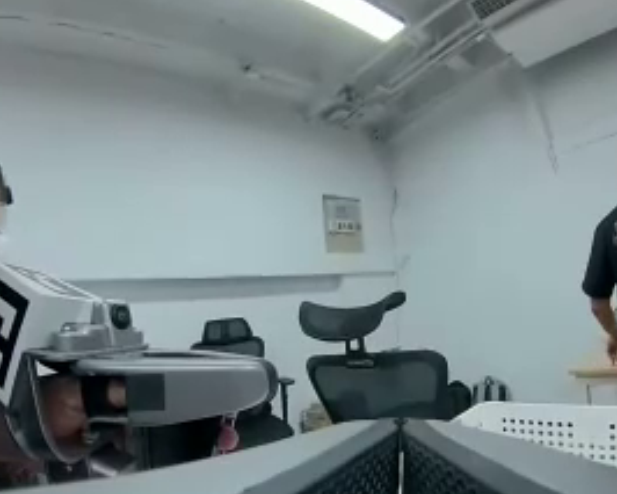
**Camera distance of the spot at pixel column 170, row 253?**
approximately 101.5 in

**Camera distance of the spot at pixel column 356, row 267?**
approximately 133.3 in

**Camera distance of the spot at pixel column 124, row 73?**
approximately 100.6 in

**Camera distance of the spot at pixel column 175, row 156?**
approximately 105.8 in

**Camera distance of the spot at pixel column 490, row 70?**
approximately 98.7 in

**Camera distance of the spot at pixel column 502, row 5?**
approximately 67.1 in

